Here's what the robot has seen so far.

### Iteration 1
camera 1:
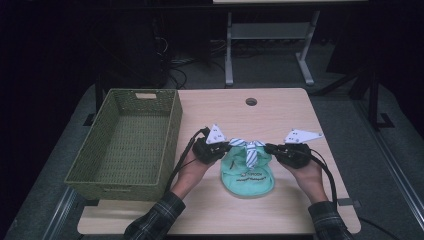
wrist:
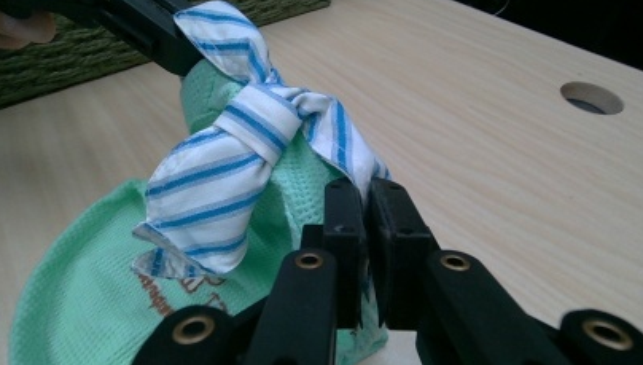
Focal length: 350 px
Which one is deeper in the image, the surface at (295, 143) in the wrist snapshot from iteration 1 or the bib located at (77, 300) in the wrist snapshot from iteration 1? the bib located at (77, 300) in the wrist snapshot from iteration 1
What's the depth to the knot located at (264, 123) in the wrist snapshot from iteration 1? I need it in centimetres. around 9.5 cm

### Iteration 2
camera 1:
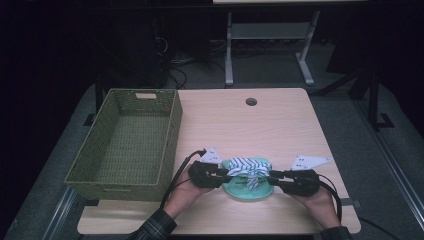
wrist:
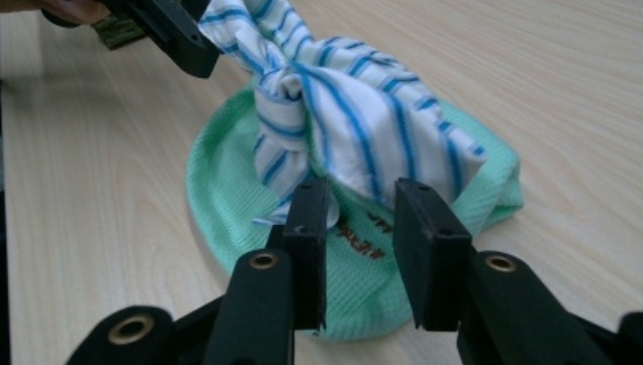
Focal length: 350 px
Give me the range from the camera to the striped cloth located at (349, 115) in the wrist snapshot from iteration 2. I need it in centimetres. around 11.7 cm
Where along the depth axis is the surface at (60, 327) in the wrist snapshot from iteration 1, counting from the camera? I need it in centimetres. around 16.2 cm
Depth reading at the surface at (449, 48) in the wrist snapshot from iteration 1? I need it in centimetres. around 34.8 cm
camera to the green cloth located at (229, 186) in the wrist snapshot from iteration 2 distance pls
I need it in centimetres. around 18.8 cm
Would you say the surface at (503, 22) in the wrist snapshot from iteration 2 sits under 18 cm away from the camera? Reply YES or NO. NO
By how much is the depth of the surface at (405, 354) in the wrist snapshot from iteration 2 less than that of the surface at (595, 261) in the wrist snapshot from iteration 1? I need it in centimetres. 5.8 cm
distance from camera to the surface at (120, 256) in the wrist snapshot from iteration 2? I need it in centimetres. around 17.5 cm
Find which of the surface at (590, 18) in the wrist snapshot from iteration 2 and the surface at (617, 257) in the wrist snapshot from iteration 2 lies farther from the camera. the surface at (590, 18) in the wrist snapshot from iteration 2
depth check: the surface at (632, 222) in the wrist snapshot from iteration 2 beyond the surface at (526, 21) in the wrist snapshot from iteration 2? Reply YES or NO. NO
